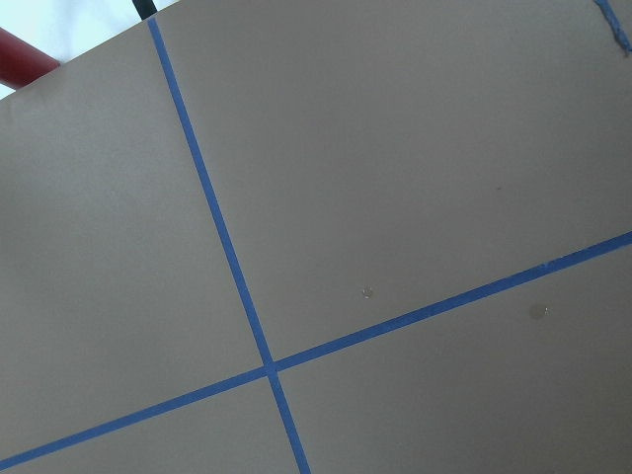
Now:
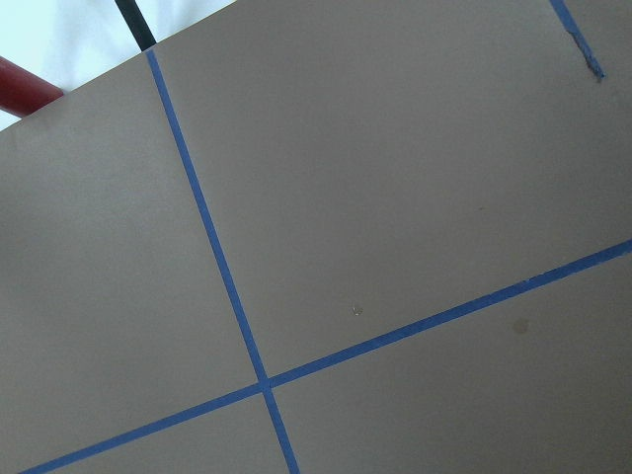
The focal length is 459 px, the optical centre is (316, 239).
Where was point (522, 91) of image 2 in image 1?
[545, 65]
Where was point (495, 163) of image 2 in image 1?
[514, 141]
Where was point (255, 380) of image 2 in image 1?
[260, 364]
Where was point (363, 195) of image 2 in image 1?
[375, 173]
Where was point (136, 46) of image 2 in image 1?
[136, 15]
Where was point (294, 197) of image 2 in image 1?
[303, 175]
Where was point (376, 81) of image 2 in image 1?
[391, 53]
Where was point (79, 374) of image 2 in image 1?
[78, 355]
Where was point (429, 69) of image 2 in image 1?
[446, 41]
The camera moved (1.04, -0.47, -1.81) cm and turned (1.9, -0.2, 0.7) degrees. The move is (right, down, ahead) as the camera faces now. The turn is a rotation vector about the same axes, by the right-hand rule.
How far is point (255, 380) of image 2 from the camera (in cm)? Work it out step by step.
In image 1: (260, 364)
Lens distortion: small
Corrected for the turn = (260, 364) rotated by (-1.9, 0.2, -0.7) degrees = (263, 381)
Disparity in x = 263 − 255 = 8 px, too small to triangulate
Depth ≈ 46.2 cm
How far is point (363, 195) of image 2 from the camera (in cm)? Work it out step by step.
In image 1: (375, 173)
Lens distortion: small
Corrected for the turn = (375, 173) rotated by (-1.9, 0.2, -0.7) degrees = (376, 188)
Disparity in x = 376 − 363 = 13 px
Pixels from centre = 376 − 316 = 60 px
Depth = (focal length × move right − pixels from centre × move ahead) ÷ disparity = (459 × 1.04 − 60 × (-1.81)) ÷ 13 = (477.36 − (-108.6)) ÷ 13 = 585.96 ÷ 13 = 45.1 cm
